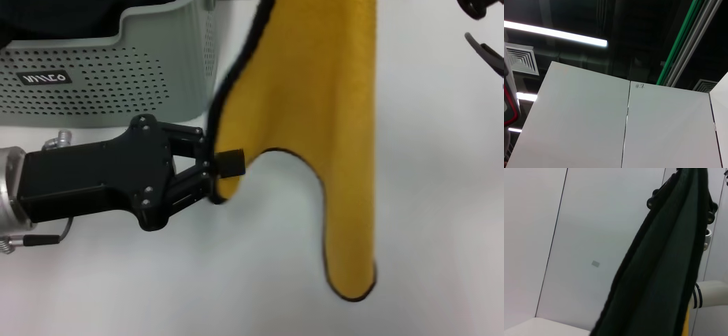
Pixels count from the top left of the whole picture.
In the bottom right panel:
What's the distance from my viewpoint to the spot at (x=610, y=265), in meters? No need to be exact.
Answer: 0.85
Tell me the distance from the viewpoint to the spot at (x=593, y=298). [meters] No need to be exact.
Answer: 0.84
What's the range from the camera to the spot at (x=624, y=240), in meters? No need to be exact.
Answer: 0.85
